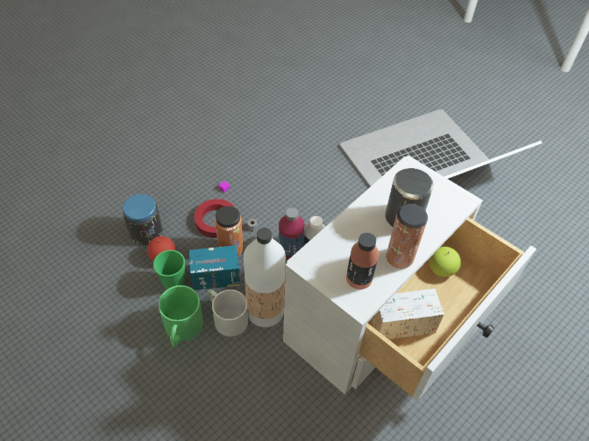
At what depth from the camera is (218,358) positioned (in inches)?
53.69

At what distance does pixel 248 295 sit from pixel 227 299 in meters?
0.097

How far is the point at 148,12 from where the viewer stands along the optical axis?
217.5 centimetres

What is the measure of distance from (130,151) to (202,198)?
28.7cm

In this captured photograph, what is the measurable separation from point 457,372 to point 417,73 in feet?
3.400

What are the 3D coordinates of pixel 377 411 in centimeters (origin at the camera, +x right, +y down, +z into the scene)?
(17.6, 40.9, 130.3)

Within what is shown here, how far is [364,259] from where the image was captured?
41.06 inches

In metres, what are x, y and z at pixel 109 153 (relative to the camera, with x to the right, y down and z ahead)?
(-0.540, -0.196, 1.742)

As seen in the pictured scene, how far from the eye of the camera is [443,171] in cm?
172.0

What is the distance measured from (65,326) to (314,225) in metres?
0.636

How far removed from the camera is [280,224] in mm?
1462

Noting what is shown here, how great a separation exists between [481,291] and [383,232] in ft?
0.895

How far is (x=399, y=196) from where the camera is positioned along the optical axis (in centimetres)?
112.8

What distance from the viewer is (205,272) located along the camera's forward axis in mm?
1414

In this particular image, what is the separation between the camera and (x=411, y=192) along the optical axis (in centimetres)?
111.6

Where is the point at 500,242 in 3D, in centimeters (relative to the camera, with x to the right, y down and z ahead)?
(41.5, 4.5, 124.5)

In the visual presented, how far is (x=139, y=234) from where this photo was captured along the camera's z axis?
150.3 cm

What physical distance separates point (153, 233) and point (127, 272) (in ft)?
0.388
